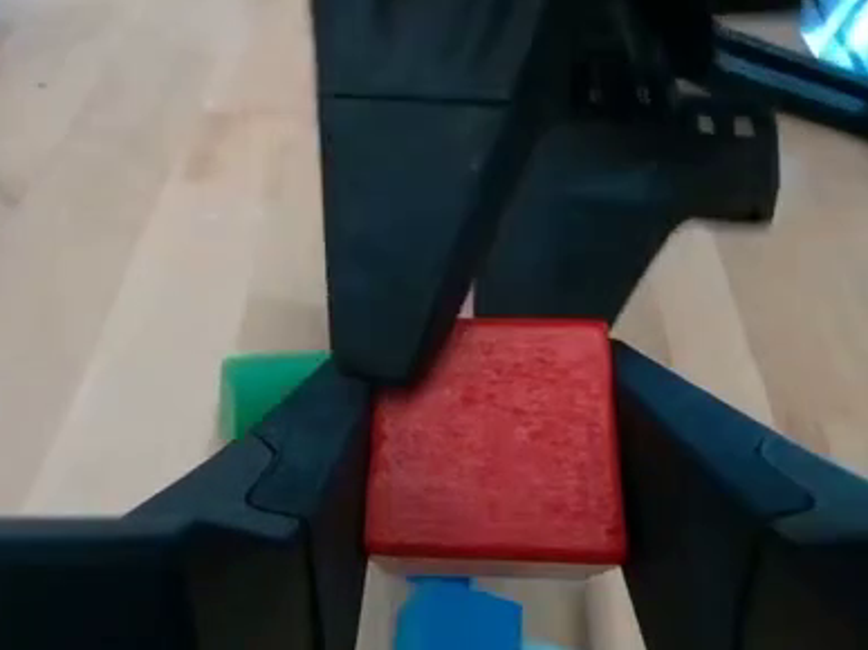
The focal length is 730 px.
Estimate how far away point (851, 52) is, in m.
0.584
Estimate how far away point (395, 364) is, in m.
0.087
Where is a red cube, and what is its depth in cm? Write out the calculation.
Position in the image: (499, 442)
Endpoints: (371, 447), (617, 447)
Apparent span = 617 - 371 = 246 px
Physical span ~ 2.9 cm
Distance = focal length * physical span / apparent span = 730 * 2.9 / 246 = 8.6 cm
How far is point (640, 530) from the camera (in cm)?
8.3
